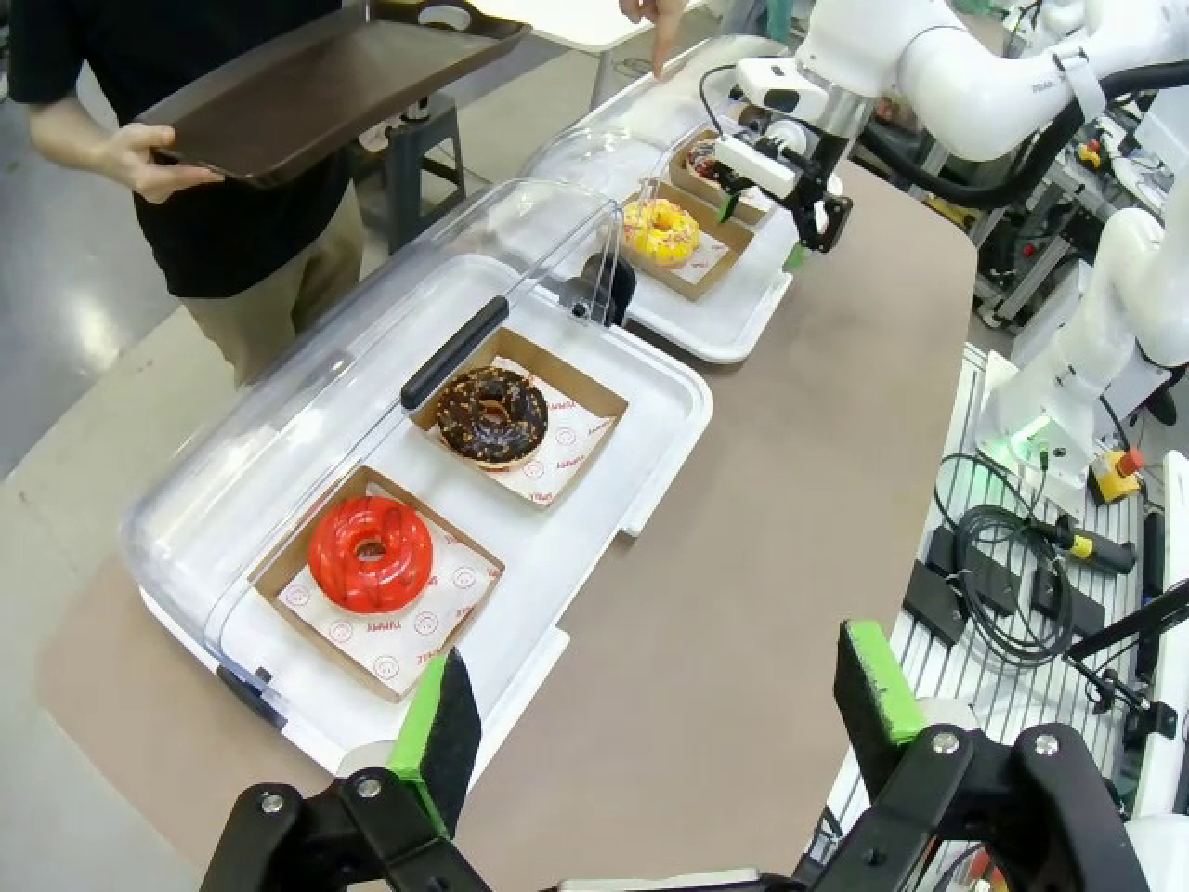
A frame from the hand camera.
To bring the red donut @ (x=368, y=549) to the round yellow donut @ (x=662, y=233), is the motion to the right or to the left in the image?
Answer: Right
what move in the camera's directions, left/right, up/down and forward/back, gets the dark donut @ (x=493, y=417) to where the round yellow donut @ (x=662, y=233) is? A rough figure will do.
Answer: Right: 0.16 m, up: 0.21 m and forward: 0.16 m
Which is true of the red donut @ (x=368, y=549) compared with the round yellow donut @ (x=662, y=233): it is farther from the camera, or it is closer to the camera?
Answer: Closer
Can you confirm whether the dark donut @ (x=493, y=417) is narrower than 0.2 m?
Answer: Yes
